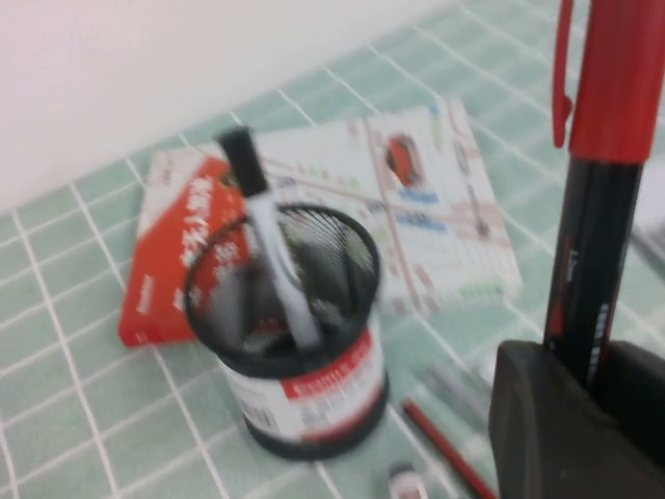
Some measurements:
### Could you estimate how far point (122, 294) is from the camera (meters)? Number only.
0.431

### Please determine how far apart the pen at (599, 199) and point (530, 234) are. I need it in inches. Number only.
13.5

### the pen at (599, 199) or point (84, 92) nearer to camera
pen at (599, 199)

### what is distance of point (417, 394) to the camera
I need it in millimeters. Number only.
350

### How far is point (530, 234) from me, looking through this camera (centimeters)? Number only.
42.0

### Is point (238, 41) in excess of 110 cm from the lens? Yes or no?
No

